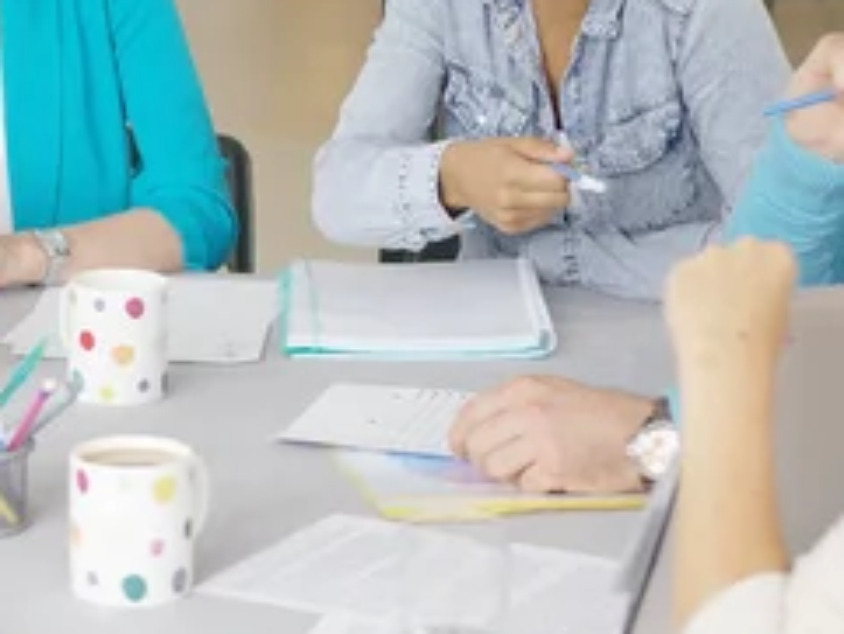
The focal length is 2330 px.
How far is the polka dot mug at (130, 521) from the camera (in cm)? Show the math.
Opposite edges: (137, 435), (137, 608)
True span ≈ 10.7 cm
Span in the image = 608 - 435 = 173 px
Depth = focal length × true span / span in the image = 2330 × 10.7 / 173 = 144.1 cm
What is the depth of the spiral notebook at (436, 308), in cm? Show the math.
Opposite edges: (281, 313), (549, 311)
True span ≈ 24.5 cm
Span in the image = √((549 - 281)² + (313 - 311)²) = 268 px
Depth = focal length × true span / span in the image = 2330 × 24.5 / 268 = 213.0 cm
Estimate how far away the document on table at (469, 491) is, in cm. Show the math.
Opposite edges: (342, 471), (647, 497)
True span ≈ 22.0 cm
Span in the image = √((647 - 342)² + (497 - 471)²) = 306 px
Depth = focal length × true span / span in the image = 2330 × 22.0 / 306 = 167.5 cm
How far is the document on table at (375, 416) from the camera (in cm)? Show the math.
Opposite edges: (279, 432), (450, 445)
True span ≈ 13.4 cm
Span in the image = √((450 - 279)² + (445 - 432)²) = 171 px
Depth = focal length × true span / span in the image = 2330 × 13.4 / 171 = 182.6 cm
